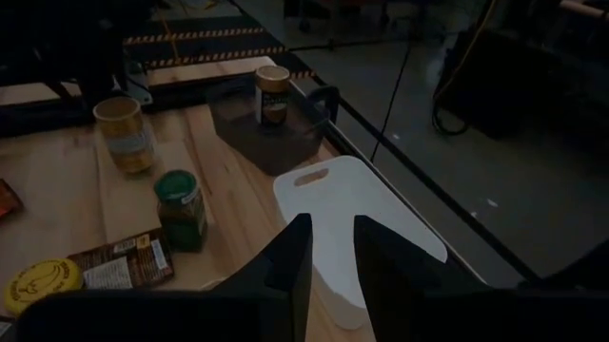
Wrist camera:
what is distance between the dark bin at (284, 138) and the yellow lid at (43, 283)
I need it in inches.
Roughly 12.5 in in a straight line.
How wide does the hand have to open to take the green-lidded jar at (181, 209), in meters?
That'd be about 0.050 m.
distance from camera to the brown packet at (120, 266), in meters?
The brown packet at (120, 266) sits about 0.358 m away.
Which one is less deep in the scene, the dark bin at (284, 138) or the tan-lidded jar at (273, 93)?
Going with the dark bin.
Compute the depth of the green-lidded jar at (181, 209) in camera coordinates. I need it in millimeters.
Somewhere near 334 mm.
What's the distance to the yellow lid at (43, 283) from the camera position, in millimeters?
244 mm, roughly.
